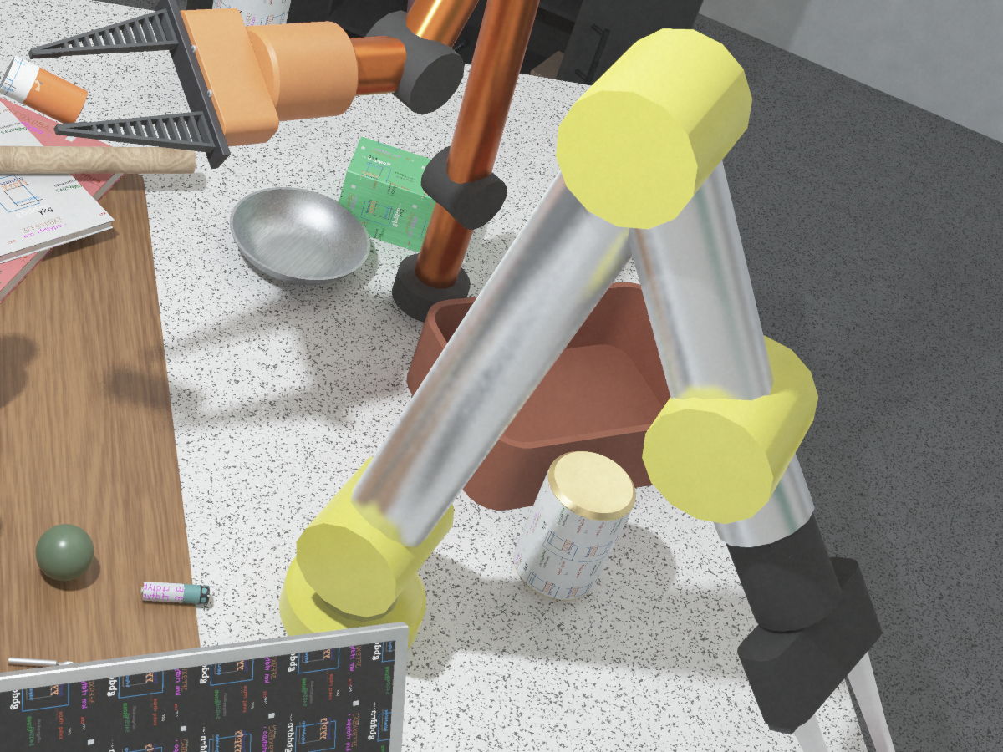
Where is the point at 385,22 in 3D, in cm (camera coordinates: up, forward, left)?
(26.3, 124.6, 8.6)

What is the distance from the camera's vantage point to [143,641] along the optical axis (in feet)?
4.094

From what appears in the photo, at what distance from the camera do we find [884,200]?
11.983ft

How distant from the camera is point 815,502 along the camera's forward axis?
9.460 ft

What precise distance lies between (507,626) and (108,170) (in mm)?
582

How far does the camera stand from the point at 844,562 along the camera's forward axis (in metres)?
1.139

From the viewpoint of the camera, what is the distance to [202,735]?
1045mm

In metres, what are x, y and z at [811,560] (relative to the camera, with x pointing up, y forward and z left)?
(-0.118, 1.072, -0.198)

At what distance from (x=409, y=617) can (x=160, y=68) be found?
76.3 cm

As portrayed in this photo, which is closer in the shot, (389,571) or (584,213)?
(584,213)

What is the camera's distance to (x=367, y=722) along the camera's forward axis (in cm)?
109.4

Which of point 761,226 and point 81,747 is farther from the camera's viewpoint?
point 761,226

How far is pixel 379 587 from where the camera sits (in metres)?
1.214

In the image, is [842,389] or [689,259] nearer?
[689,259]

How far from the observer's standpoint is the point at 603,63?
9.223ft

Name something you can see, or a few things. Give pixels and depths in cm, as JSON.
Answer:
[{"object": "ball", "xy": [64, 552], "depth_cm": 123.9}, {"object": "bowl", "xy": [299, 236], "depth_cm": 163.3}]

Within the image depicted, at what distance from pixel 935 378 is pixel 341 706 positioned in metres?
2.360

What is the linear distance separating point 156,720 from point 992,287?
9.231ft
